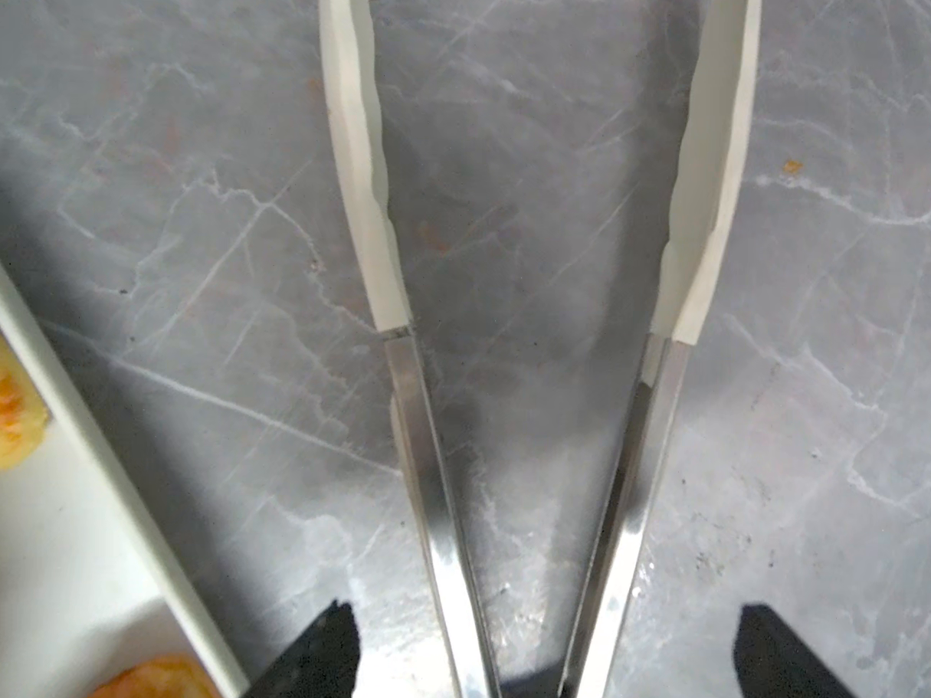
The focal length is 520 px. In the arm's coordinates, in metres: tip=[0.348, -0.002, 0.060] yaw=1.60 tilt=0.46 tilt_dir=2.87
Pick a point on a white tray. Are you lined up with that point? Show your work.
White tray: pixel (43, 591)
Going straight down, the gripper lands at: (512, 529)
Offset right in the image ≈ -0.108 m
Offset up in the image ≈ -0.005 m
Image right, in the arm's axes = (cos(yaw), sin(yaw)) = (cos(1.60), sin(1.60)) = (-0.029, 1.000)
Image up, in the arm's axes = (-sin(yaw), cos(yaw)) = (-1.000, -0.029)
Move = offset right · image right + offset up · image up = -0.108 · (-0.029, 1.000) + (-0.005) · (-1.000, -0.029) = (0.008, -0.108) m
Target = tip + move = (0.348, -0.002) + (0.008, -0.108) = (0.356, -0.110) m
Distance to move = √(0.008² + (-0.108)²) = 0.108 m
Lined up (within 0.02 m)? 0.108 ≥ 0.02, so no
